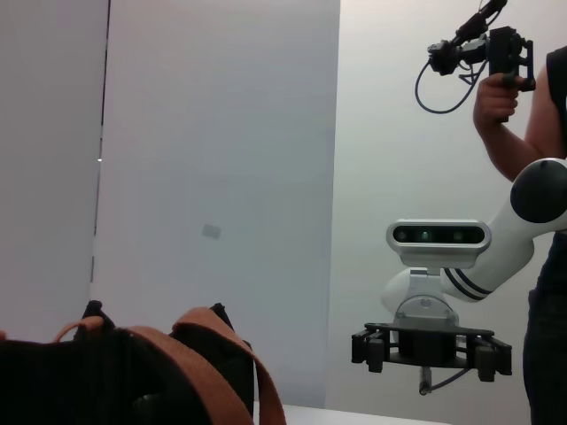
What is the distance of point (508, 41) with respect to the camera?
0.805 m

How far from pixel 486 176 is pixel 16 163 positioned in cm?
147.2

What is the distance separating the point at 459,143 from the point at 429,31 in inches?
15.47

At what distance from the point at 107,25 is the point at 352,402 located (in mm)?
1395

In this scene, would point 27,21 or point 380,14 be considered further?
point 380,14

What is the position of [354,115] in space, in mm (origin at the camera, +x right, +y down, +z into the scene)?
(262, -339, 1837)

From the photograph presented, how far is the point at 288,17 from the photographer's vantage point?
3.037 feet

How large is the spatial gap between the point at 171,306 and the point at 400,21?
1371mm

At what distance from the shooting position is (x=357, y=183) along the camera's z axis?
1.823m

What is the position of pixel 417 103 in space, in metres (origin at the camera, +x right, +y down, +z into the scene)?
(0.467, -0.374, 1.811)

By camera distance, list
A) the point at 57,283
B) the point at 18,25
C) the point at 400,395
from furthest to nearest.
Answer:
the point at 400,395, the point at 57,283, the point at 18,25

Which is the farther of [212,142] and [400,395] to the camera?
[400,395]

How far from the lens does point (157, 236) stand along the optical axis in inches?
35.77

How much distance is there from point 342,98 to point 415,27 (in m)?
0.338

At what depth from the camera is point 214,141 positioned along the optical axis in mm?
916

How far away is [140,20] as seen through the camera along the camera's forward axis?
0.939m

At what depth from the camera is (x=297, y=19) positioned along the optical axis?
0.925 meters

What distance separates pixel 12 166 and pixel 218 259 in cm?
33.9

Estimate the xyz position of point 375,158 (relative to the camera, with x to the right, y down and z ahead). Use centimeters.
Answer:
(32.9, -19.0, 182.2)

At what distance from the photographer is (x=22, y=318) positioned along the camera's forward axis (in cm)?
77.5

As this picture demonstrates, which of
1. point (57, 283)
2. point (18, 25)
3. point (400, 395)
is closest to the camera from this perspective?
point (18, 25)

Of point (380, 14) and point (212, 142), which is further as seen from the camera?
point (380, 14)

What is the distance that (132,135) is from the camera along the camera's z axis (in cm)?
92.4
